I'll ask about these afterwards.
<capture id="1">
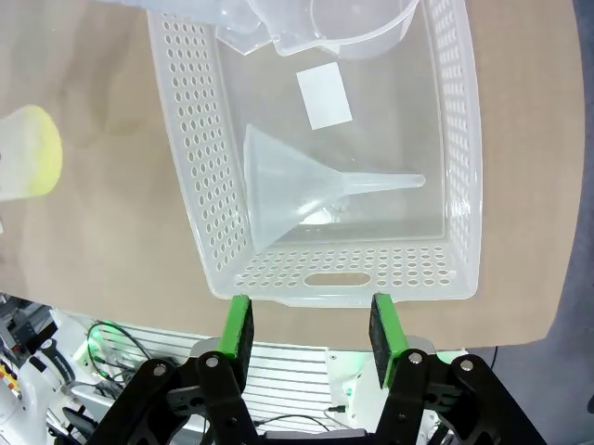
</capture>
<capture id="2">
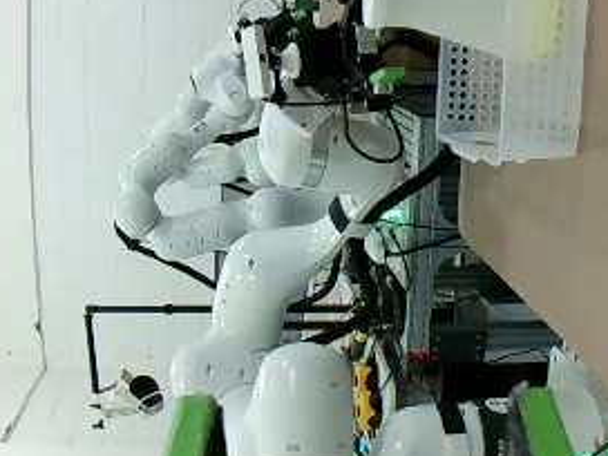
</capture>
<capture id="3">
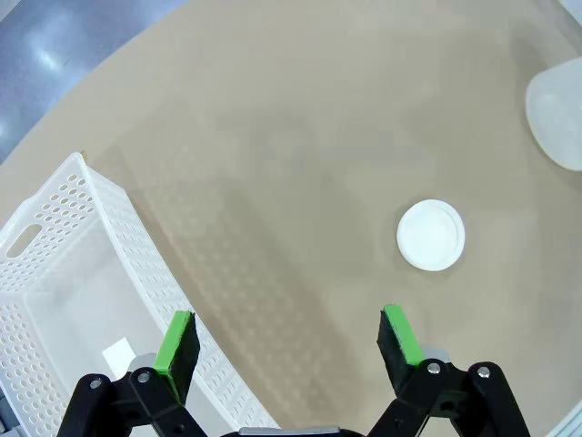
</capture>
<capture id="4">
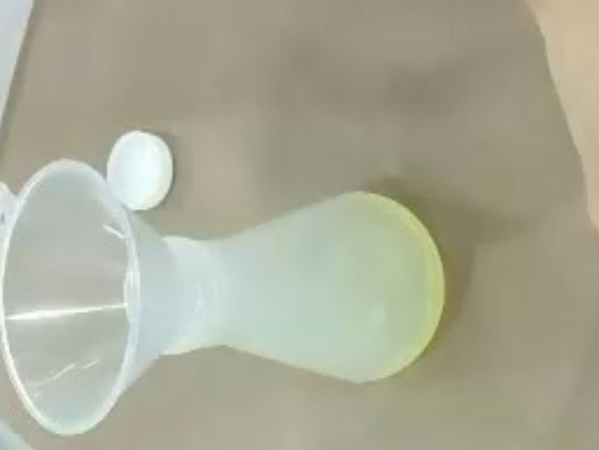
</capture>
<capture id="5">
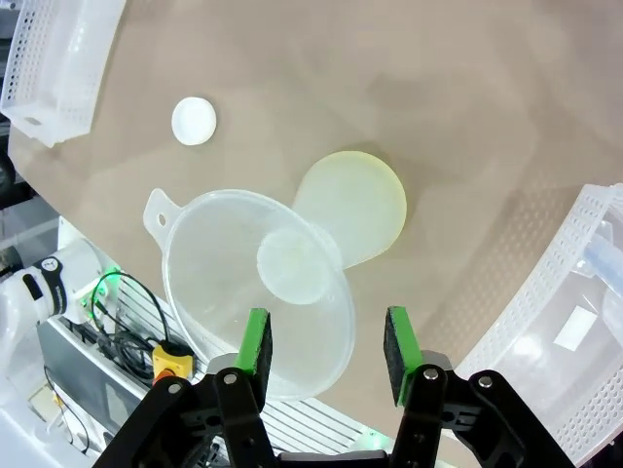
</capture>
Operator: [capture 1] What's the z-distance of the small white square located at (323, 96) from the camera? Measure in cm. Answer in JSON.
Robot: {"value_cm": 26.9}
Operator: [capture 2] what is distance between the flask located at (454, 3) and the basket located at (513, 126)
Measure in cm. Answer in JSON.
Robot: {"value_cm": 12.3}
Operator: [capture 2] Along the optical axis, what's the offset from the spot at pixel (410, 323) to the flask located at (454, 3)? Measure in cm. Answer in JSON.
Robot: {"value_cm": -131.5}
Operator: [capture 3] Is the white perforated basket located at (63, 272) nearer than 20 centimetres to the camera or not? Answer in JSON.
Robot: {"value": false}
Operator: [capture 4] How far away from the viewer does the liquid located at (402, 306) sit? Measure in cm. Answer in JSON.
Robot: {"value_cm": 41.7}
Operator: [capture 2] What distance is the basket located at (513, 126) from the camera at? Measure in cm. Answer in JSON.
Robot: {"value_cm": 69.3}
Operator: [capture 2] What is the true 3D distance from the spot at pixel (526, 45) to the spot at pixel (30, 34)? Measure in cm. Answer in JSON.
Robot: {"value_cm": 435.6}
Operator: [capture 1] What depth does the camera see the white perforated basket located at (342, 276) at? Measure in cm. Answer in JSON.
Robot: {"value_cm": 29.0}
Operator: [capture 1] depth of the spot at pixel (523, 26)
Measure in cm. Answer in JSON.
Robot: {"value_cm": 19.5}
